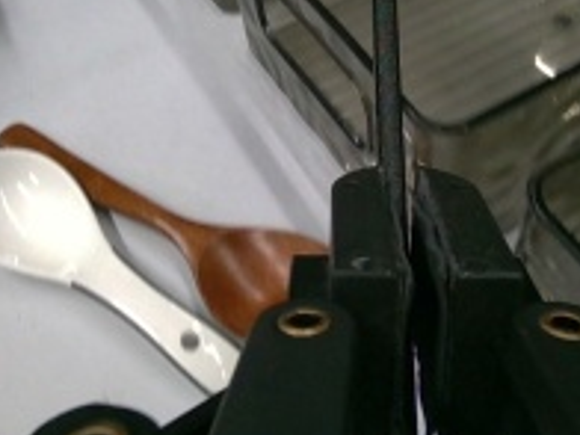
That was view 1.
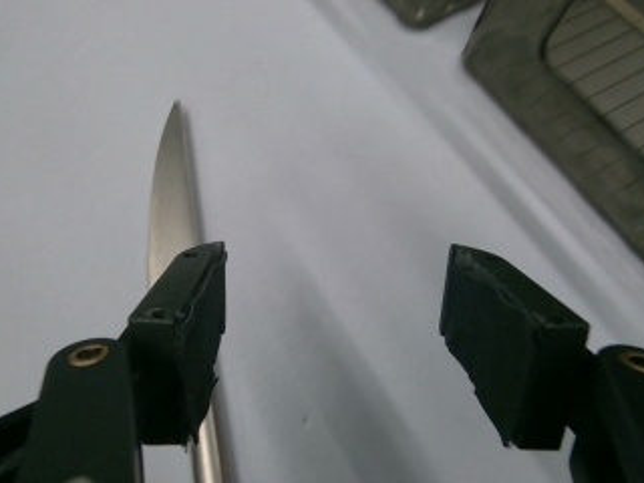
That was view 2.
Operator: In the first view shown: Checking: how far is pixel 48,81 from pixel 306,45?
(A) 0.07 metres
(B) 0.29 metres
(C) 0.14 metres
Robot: C
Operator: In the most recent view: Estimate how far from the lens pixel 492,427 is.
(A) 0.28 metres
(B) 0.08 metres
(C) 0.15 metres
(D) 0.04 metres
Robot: C
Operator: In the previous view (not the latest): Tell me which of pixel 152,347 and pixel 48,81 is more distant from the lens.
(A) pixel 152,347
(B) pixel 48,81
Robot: B
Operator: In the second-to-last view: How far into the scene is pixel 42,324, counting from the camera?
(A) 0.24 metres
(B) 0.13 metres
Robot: A
